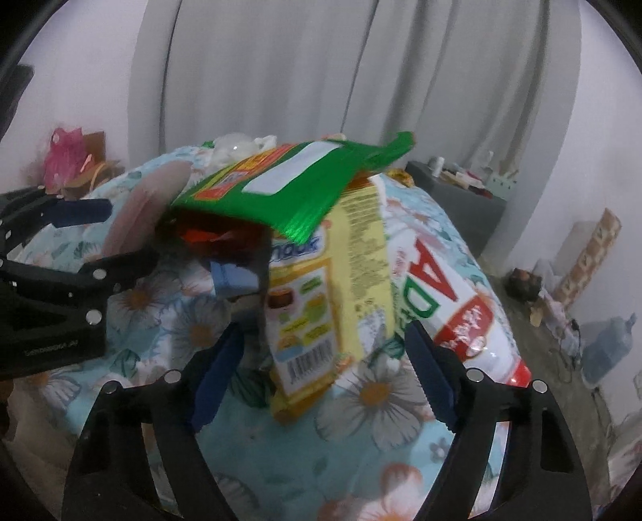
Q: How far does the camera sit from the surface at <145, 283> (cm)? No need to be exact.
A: 14
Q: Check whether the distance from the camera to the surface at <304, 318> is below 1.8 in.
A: nope
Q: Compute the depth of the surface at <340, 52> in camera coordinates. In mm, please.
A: 798
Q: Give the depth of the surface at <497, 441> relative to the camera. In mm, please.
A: 104
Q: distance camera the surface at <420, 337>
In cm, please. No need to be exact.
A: 10
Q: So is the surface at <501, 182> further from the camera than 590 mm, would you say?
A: yep
